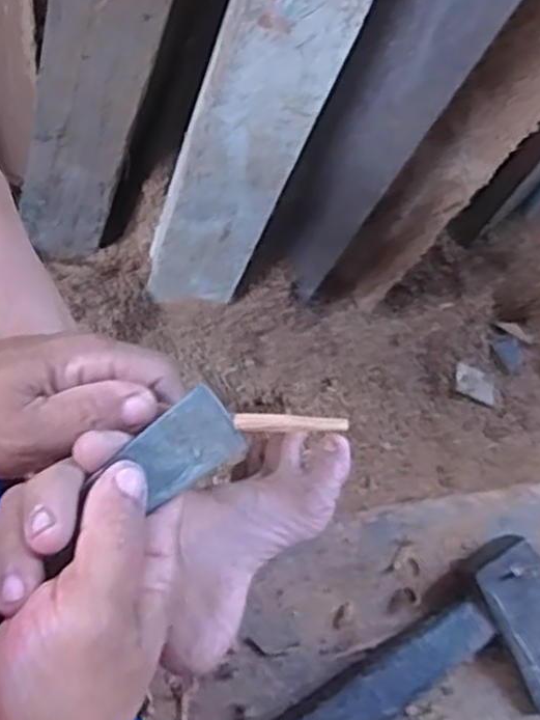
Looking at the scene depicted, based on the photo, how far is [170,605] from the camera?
1.020 feet

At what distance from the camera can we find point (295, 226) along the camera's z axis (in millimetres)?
996

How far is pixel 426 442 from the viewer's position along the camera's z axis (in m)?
1.22

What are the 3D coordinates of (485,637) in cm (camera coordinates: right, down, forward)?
(15.4, 20.2, 67.4)

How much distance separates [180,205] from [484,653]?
53.0 centimetres

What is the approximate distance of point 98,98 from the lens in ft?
2.60

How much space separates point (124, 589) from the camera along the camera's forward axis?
11.32 inches

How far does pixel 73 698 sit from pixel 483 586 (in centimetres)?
46.4

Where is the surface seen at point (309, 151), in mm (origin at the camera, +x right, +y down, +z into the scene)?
(45, -255, 892)

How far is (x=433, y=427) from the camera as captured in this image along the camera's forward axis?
4.028ft

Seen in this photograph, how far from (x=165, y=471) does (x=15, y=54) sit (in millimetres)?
678

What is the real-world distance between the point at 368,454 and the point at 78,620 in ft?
3.06

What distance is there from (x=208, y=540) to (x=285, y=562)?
117 mm

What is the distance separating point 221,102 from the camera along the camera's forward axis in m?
0.76

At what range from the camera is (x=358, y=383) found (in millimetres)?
1200

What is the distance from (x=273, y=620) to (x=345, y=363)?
579mm

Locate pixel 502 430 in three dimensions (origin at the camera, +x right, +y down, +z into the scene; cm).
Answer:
(33.8, 8.8, 127.9)

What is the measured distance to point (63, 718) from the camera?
10.53 inches
